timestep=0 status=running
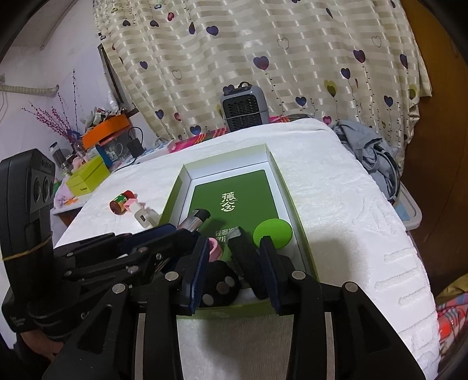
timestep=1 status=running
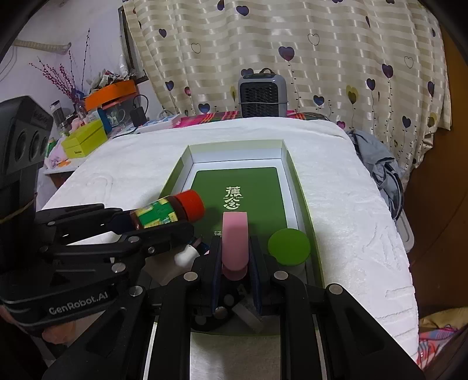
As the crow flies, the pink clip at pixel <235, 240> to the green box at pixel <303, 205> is 7.7 centimeters.
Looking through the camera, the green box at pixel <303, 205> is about 15.4 centimeters away.
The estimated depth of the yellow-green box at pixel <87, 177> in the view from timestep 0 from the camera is 58.0 centimeters.
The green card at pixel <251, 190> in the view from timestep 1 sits 22.2 centimeters from the camera.
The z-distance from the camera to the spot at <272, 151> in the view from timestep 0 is 31.6 centimeters.
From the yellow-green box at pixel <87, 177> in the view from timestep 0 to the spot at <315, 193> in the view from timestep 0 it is 81.7 centimeters.
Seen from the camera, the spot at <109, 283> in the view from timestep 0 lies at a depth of 7.2 centimeters.
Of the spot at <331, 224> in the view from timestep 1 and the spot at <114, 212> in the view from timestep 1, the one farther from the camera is the spot at <331, 224> in the view from timestep 1.
